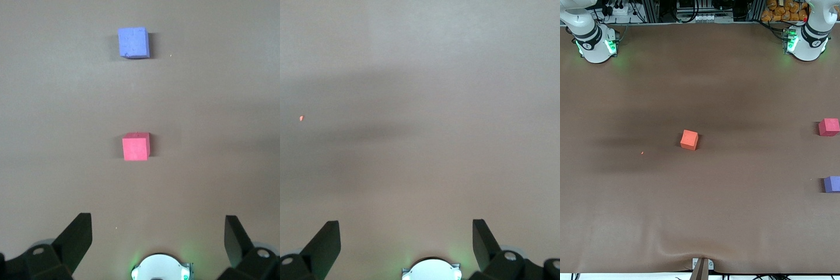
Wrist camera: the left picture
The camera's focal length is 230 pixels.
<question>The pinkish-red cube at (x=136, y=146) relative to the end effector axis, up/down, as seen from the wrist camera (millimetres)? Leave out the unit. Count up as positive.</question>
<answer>17</answer>
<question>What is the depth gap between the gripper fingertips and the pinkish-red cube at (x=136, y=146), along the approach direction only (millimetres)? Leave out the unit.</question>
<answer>409</answer>
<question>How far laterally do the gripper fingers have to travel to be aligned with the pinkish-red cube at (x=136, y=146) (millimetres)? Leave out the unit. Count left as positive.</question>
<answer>81</answer>
